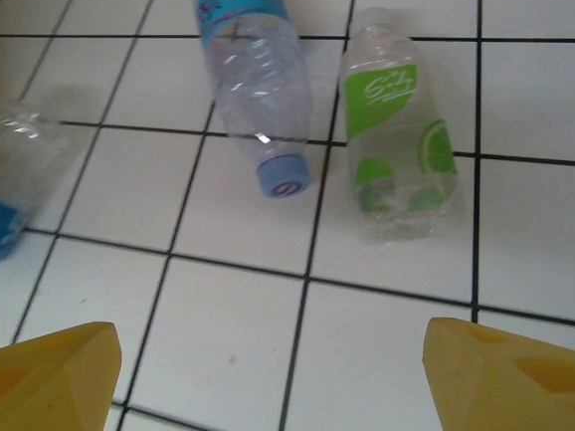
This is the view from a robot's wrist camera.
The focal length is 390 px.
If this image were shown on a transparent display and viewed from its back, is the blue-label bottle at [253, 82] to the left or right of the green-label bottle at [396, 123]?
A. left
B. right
B
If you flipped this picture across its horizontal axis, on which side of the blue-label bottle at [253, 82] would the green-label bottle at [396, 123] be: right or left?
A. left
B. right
B
